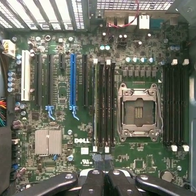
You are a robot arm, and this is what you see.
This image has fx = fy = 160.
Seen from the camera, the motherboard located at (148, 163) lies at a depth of 289mm.
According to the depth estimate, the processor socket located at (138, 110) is 288mm from the camera.
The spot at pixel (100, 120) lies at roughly 285mm from the camera.
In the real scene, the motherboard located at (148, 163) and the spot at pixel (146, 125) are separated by 69mm, point to point.
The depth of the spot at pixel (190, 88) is 295mm.
